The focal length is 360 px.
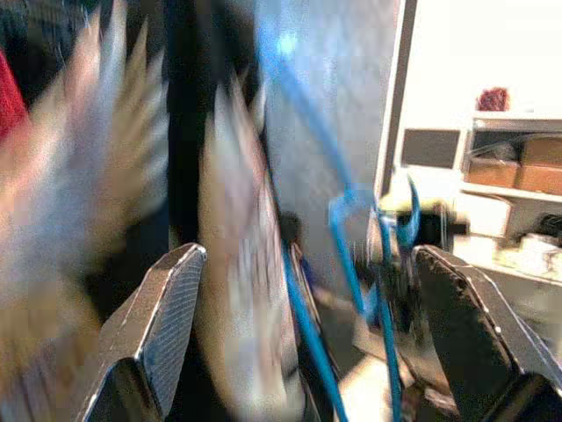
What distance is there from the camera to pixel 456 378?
81 millimetres

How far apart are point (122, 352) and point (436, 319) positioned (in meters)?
0.076

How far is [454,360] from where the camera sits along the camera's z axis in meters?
0.083

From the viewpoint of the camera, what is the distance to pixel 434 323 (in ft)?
0.311

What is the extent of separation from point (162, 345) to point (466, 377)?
0.067m

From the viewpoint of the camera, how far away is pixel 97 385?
61mm

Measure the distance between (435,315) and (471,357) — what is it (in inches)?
0.73

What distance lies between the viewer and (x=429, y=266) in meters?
0.099

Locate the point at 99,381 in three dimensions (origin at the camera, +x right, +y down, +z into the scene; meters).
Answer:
(-0.032, 0.030, 0.061)

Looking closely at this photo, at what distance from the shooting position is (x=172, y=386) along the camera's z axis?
0.081 m

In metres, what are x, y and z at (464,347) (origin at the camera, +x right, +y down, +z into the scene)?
(0.041, 0.031, 0.078)

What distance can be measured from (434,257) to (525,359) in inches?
1.49

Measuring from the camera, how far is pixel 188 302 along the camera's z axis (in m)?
0.099

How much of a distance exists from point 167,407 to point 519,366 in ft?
0.242

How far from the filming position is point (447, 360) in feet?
0.283

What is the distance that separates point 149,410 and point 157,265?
35mm

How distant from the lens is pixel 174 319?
0.262 ft

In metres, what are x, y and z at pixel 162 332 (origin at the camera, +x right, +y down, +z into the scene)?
(-0.025, 0.026, 0.074)
